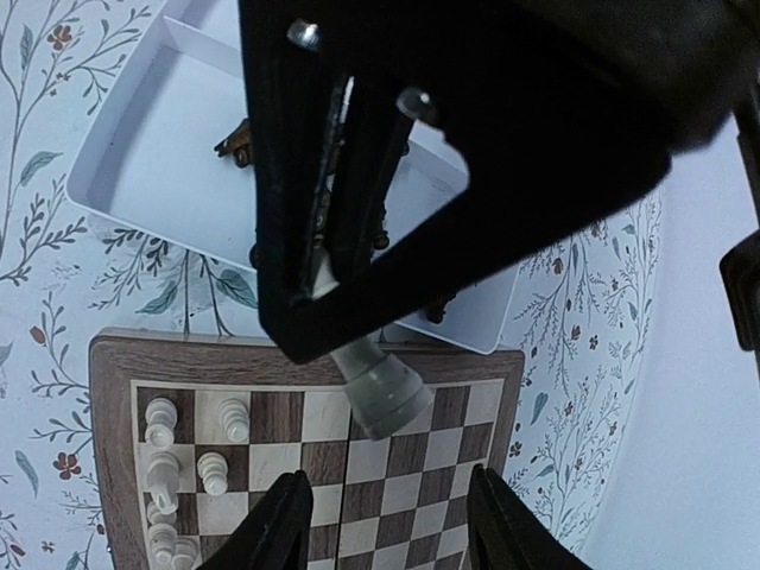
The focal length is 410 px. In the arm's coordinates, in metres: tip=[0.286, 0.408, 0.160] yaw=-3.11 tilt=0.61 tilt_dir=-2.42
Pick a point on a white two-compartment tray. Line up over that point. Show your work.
White two-compartment tray: pixel (149, 172)
Going straight down, the gripper lands at: (273, 372)
Error right in the picture: about -0.061 m
Error up in the picture: about 0.107 m
Picture right, in the arm's axes = (cos(yaw), sin(yaw)) = (cos(-3.11), sin(-3.11)) = (-1.000, -0.032)
Picture up, in the arm's axes = (-sin(yaw), cos(yaw)) = (0.032, -1.000)
Move = error right * picture right + error up * picture up = -0.061 * (-1.000, -0.032) + 0.107 * (0.032, -1.000) = (0.064, -0.105) m
New position = tip + move = (0.286, 0.408) + (0.064, -0.105) = (0.350, 0.303) m
Distance to move = sqrt(0.064^2 + (-0.105)^2) = 0.123 m
Lined up already (within 0.02 m)? 0.123 >= 0.02, so no
